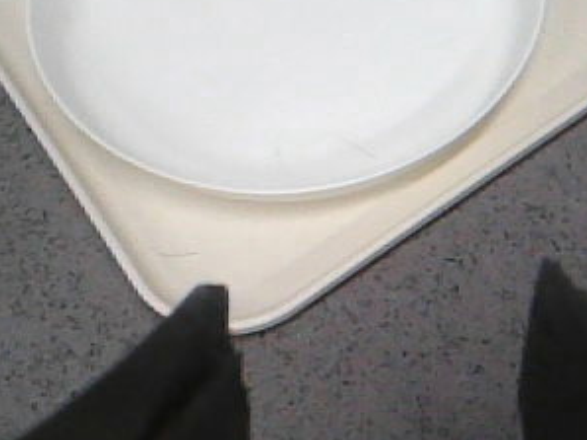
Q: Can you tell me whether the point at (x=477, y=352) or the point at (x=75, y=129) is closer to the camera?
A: The point at (x=477, y=352) is closer.
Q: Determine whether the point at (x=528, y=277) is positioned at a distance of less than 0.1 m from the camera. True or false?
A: false
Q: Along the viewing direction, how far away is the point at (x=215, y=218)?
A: Approximately 0.320 m.
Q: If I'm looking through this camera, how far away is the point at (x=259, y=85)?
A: It's roughly 0.342 m from the lens.
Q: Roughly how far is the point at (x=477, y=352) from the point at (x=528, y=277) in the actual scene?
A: Roughly 0.030 m.
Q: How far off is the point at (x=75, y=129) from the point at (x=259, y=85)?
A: Roughly 0.064 m.
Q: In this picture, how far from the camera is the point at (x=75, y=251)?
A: It's roughly 0.321 m from the lens.
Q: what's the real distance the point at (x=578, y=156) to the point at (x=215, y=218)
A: About 0.123 m apart.
